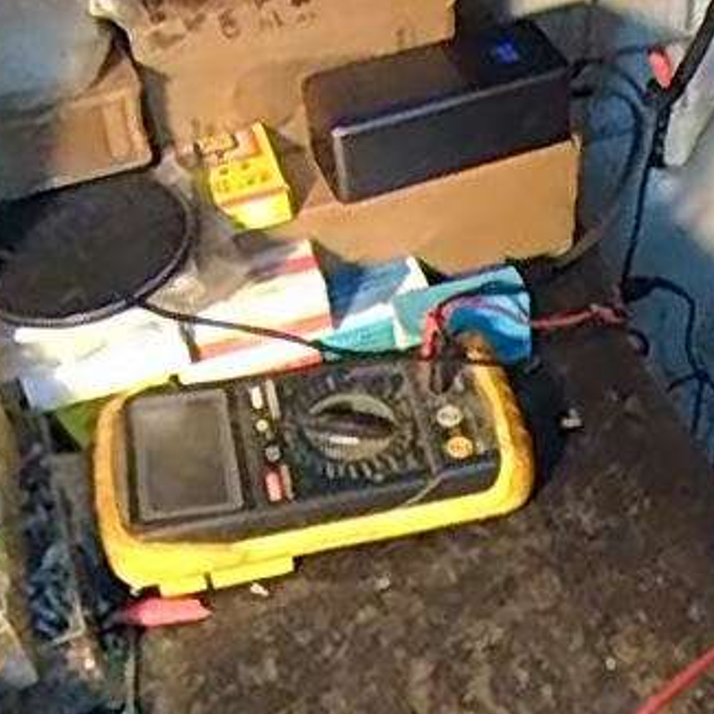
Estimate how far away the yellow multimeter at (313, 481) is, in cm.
59.7
